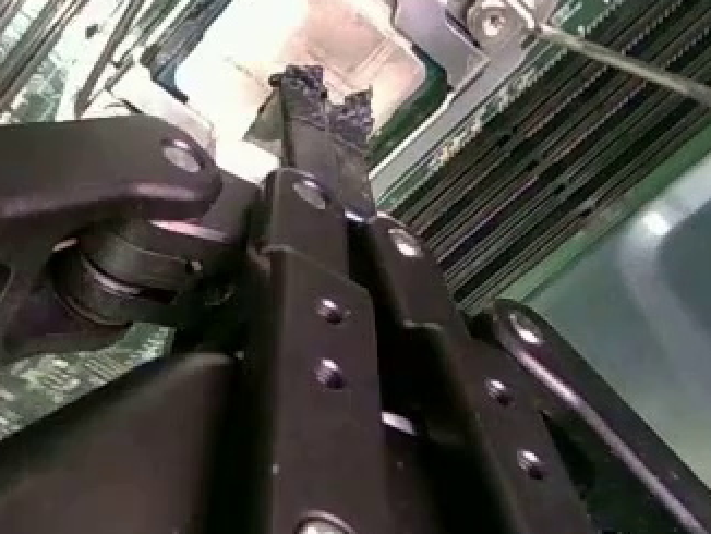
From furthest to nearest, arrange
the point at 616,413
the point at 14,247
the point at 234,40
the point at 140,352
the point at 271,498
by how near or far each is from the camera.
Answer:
the point at 140,352, the point at 234,40, the point at 616,413, the point at 14,247, the point at 271,498

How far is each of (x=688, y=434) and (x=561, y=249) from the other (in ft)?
0.190

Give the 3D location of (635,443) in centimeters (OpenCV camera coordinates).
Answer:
(3.3, 2.1, 11.2)

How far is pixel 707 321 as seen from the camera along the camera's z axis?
199 mm

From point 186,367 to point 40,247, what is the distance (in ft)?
0.079

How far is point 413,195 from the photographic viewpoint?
0.696ft

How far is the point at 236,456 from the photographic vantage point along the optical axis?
74 mm

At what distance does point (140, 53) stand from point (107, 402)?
120 millimetres

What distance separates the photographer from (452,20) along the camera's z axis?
0.185 meters

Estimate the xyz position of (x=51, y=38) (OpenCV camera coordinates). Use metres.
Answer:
(-0.065, -0.049, 0.175)

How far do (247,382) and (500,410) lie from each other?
28 mm

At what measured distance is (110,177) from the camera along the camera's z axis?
0.098 m

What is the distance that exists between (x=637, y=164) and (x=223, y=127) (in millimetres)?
98

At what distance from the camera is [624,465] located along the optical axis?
108 millimetres

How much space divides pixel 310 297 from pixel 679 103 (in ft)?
0.468

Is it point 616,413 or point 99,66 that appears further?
point 99,66

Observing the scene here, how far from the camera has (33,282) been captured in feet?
0.329

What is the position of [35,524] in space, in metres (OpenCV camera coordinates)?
(-0.023, 0.019, 0.061)

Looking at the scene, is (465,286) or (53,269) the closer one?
(53,269)

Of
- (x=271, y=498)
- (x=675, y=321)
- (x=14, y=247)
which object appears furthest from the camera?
(x=675, y=321)

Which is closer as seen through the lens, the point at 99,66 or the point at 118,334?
the point at 118,334

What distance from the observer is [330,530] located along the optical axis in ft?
0.219

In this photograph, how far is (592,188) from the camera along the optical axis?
0.709 feet
